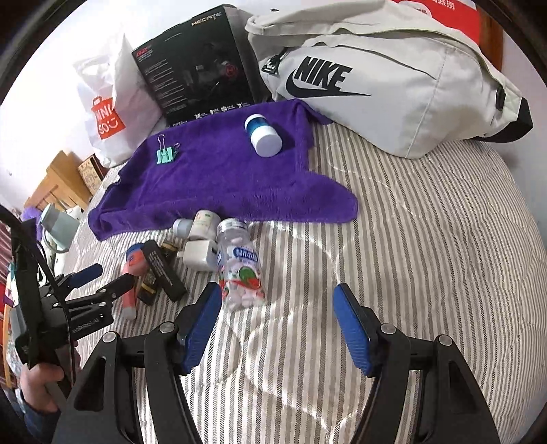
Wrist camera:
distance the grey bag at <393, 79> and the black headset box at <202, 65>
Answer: 325 millimeters
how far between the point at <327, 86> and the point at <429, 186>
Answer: 179 millimeters
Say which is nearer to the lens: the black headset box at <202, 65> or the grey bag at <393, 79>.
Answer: the grey bag
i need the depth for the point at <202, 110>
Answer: 367 millimeters
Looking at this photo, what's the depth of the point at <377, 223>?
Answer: 190 millimeters
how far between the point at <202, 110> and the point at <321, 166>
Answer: 300 millimeters
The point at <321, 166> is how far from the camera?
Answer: 246 millimeters
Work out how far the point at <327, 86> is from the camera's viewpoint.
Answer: 220 millimeters
